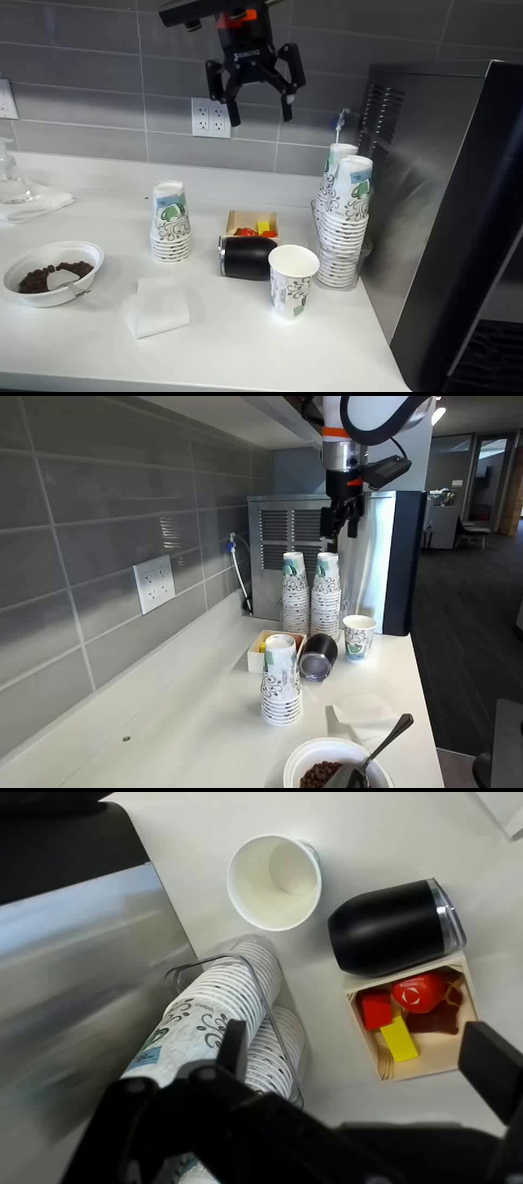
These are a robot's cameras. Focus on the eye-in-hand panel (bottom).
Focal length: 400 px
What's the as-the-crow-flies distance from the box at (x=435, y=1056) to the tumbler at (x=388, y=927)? Roughly 20.3 cm in a straight line.
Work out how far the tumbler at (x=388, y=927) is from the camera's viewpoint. 38.8 cm.
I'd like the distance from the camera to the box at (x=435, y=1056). Depth: 49.4 cm.
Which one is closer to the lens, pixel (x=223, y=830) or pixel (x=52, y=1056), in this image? The closer one is pixel (x=52, y=1056).
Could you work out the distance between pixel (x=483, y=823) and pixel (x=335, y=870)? Roughly 15.5 cm in a straight line.
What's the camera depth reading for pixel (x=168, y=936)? Its depth is about 50.5 cm.
